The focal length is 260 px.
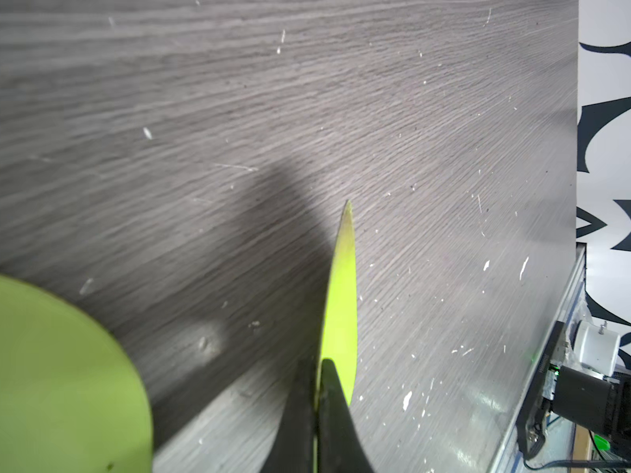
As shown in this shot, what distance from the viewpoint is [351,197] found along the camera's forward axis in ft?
0.411

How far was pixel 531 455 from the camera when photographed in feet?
1.218

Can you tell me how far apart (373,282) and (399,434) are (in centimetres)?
10.4

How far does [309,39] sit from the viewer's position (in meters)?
0.102

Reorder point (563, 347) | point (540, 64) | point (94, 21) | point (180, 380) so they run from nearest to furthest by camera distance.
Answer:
point (94, 21)
point (180, 380)
point (540, 64)
point (563, 347)

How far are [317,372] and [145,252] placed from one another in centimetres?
6.1

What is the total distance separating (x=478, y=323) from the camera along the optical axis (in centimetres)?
24.1

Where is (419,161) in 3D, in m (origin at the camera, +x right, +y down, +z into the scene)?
(0.062, -0.042, 0.158)

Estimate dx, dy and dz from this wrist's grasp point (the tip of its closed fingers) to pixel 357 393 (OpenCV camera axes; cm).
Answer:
(2.4, 3.1, 4.7)

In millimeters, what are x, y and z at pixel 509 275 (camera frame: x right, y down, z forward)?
(204, 38, 283)

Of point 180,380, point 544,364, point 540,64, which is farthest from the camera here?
point 544,364

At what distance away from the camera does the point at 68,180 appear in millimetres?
64

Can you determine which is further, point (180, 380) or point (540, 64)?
point (540, 64)

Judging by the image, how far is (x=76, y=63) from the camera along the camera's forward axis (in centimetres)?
6.2

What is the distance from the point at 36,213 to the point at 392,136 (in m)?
0.140

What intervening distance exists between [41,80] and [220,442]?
114mm

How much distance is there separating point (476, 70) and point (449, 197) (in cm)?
9.4

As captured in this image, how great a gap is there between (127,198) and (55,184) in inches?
0.58

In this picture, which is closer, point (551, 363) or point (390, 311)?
point (390, 311)

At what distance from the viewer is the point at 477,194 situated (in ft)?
0.701

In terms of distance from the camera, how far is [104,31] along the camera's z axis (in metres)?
0.065

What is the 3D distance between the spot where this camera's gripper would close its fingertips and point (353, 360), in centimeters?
2.9

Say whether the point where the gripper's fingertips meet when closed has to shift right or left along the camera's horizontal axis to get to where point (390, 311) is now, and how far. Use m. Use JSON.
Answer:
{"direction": "right", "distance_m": 0.045}

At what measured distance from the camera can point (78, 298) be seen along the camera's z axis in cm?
6.8

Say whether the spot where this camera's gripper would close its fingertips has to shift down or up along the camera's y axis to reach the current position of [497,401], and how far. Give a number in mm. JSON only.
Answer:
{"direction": "down", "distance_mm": 120}

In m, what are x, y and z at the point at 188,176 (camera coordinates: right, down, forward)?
(-0.039, -0.018, 0.080)

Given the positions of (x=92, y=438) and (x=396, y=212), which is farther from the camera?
(x=396, y=212)
